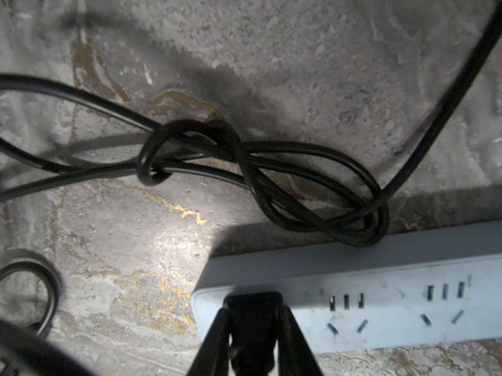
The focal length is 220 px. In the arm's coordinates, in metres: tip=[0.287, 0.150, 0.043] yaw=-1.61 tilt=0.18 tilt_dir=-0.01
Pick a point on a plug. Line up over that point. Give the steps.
Plug: pixel (253, 322)
Where the gripper would land: (257, 320)
Offset right in the image ~ -0.002 m
Offset up in the image ~ 0.007 m
Image right, in the arm's axes = (cos(yaw), sin(yaw)) = (cos(-1.61), sin(-1.61)) = (-0.039, -0.999)
Image up, in the arm's axes = (-sin(yaw), cos(yaw)) = (0.999, -0.039)
Move = offset right * image right + offset up * image up = -0.002 * (-0.039, -0.999) + 0.007 * (0.999, -0.039) = (0.007, 0.002) m
Goal = tip + move = (0.287, 0.150) + (0.007, 0.002) = (0.294, 0.152) m
Length of the move = sqrt(0.007**2 + 0.002**2) = 0.007 m
Lined up before moving (within 0.02 m)? 0.007 < 0.02, so yes
